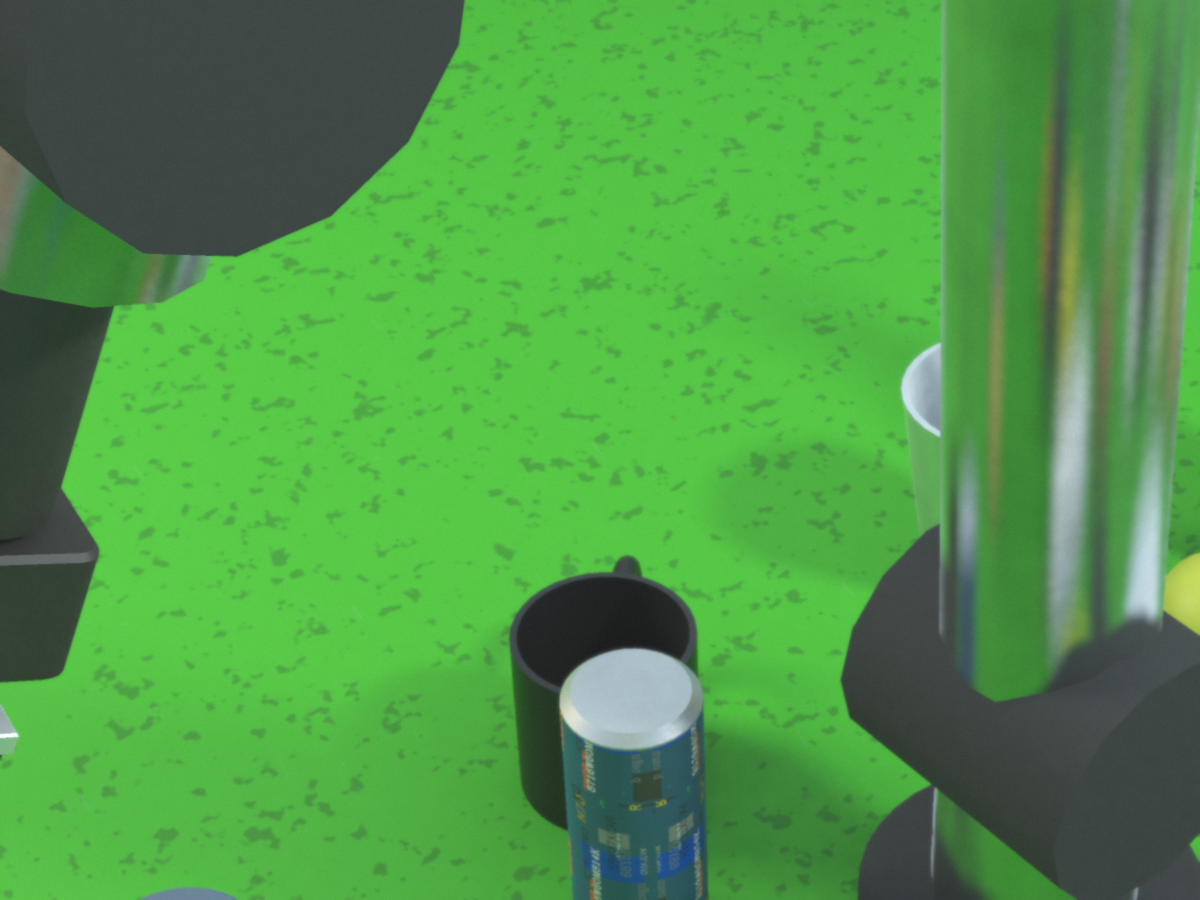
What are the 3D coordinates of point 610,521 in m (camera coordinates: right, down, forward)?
(0.005, 0.033, 1.332)

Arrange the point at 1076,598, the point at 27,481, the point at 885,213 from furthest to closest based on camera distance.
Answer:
the point at 885,213 > the point at 1076,598 > the point at 27,481

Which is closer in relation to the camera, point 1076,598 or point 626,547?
point 1076,598

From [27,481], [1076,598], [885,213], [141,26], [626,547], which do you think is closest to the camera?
[141,26]

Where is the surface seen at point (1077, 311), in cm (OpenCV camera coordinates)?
(14.7, -4.3, 87.5)

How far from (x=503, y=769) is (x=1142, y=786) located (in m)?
0.31

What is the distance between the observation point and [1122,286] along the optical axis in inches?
34.26

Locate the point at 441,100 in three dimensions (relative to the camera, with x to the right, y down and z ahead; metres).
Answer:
(-0.091, -0.200, 1.629)

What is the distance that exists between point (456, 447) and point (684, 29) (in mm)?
406

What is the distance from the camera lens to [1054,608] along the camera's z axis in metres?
0.95

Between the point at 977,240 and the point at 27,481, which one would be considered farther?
the point at 977,240

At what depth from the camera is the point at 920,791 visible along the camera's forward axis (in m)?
1.14

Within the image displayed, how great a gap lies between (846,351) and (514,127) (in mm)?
279

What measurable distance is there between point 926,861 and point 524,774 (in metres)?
0.18

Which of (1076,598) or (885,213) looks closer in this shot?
(1076,598)

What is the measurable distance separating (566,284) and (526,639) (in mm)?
348

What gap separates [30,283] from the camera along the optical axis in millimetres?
591

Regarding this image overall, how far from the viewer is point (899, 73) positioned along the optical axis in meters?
1.63

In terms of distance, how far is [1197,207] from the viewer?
151.4 centimetres

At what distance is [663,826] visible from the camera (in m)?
1.06

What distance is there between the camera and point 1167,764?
1.00m

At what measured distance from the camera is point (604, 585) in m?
1.19

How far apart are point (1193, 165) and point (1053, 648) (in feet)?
0.61
